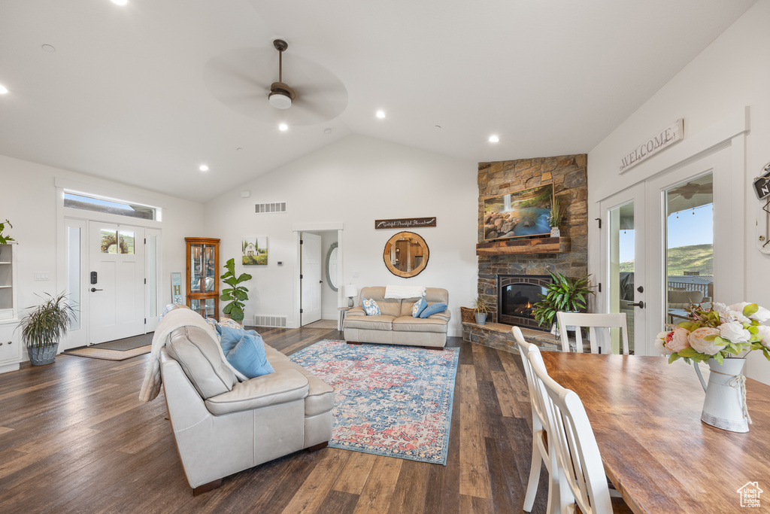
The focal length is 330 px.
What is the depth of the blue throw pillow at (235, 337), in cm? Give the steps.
Edges: (220, 336), (260, 336)
Actual size: about 28.7 cm
Apparent size = 260 - 220 = 40 px
Depth = focal length * actual size / apparent size = 330 * 28.7 / 40 = 236.8 cm
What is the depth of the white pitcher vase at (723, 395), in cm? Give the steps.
Edges: (725, 358), (725, 430)
Actual size: about 22.4 cm
Apparent size = 430 - 358 = 72 px
Depth = focal length * actual size / apparent size = 330 * 22.4 / 72 = 102.7 cm
